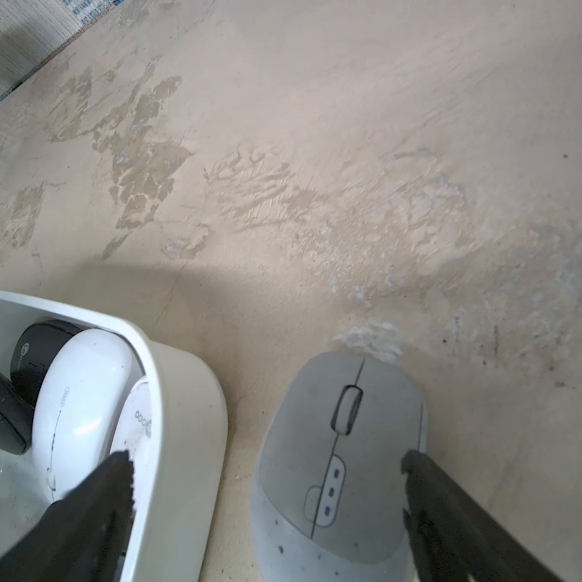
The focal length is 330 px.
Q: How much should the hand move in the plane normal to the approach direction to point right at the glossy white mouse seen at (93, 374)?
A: left by 110 mm, down by 48 mm
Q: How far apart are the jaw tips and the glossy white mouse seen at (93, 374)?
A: 154 mm
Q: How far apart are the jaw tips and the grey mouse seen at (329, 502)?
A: 38 mm
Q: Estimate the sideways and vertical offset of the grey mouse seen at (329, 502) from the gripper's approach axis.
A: right by 22 mm, down by 29 mm
